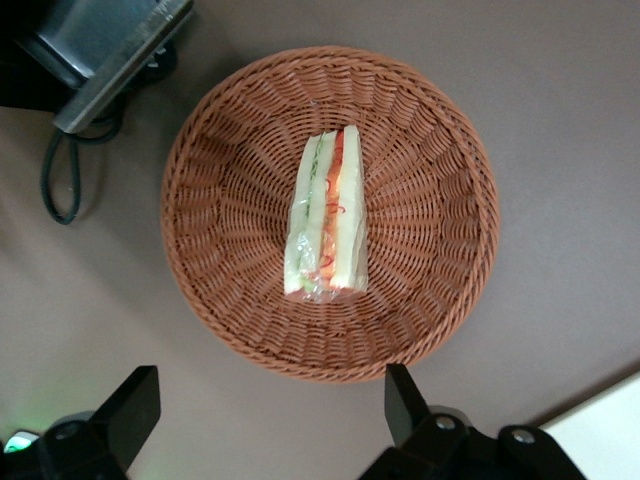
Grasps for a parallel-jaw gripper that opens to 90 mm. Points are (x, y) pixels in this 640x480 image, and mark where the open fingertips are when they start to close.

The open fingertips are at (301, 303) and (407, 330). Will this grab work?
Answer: No

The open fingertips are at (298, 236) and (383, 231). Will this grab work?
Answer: No

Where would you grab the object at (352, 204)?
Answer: [[269, 249], [375, 261]]

